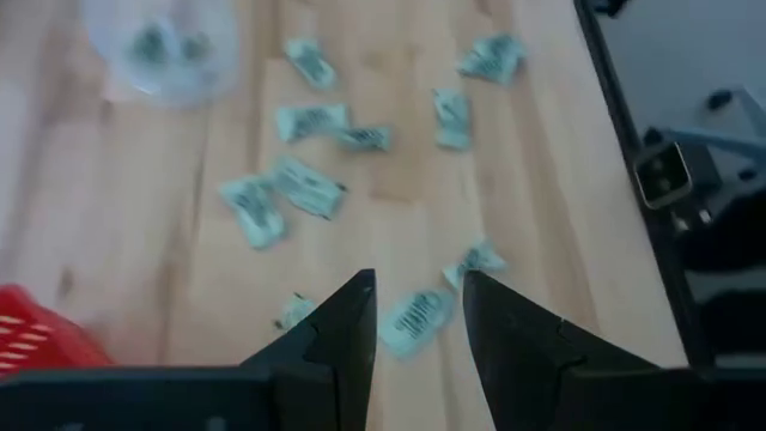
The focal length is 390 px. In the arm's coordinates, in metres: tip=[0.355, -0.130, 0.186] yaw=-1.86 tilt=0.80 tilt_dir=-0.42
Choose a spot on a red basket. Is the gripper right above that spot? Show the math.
Red basket: pixel (43, 341)
Going straight down, the gripper lands at: (370, 355)
Gap right in the picture ≈ -0.211 m
Gap up in the picture ≈ 0.005 m
Picture right, in the arm's axes = (cos(yaw), sin(yaw)) = (cos(-1.86), sin(-1.86)) = (-0.285, -0.958)
Picture up, in the arm's axes = (-sin(yaw), cos(yaw)) = (0.958, -0.285)
Move = gap right * picture right + gap up * picture up = -0.211 * (-0.285, -0.958) + 0.005 * (0.958, -0.285) = (0.065, 0.201) m
Goal = tip + move = (0.355, -0.130) + (0.065, 0.201) = (0.420, 0.071) m
Distance to move = sqrt(0.065^2 + 0.201^2) = 0.211 m
Lined up (within 0.02 m)? 0.211 >= 0.02, so no
